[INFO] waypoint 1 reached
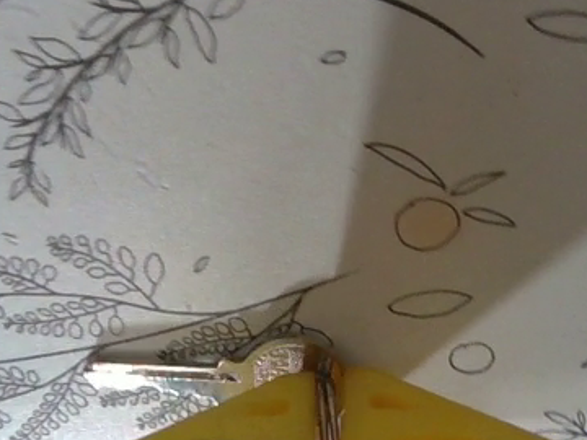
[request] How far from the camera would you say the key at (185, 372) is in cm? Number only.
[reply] 9.8
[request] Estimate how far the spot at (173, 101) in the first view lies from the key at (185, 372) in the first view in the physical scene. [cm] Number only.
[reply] 4.1
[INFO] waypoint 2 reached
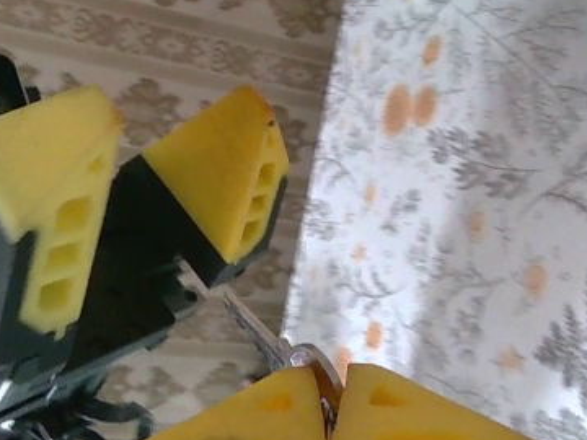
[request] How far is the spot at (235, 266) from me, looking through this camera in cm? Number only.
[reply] 24.0
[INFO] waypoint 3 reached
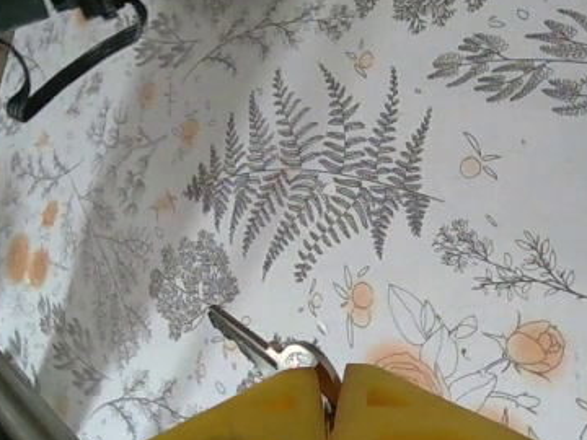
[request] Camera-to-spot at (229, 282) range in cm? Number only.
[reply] 31.4
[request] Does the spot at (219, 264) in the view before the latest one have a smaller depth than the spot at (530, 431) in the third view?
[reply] No.
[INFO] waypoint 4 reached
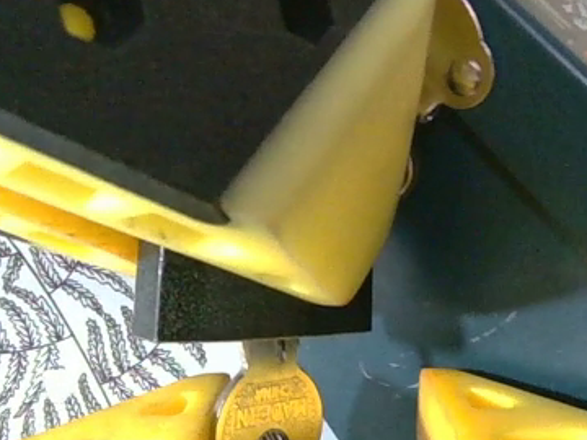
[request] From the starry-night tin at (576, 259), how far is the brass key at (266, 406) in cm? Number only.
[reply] 4.3
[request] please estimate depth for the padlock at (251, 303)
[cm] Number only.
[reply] 7.5
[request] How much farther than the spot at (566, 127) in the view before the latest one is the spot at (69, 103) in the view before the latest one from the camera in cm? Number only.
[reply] 27.1
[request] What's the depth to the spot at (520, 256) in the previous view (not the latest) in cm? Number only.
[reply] 21.0
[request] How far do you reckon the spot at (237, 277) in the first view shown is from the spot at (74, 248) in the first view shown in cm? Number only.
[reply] 2.3
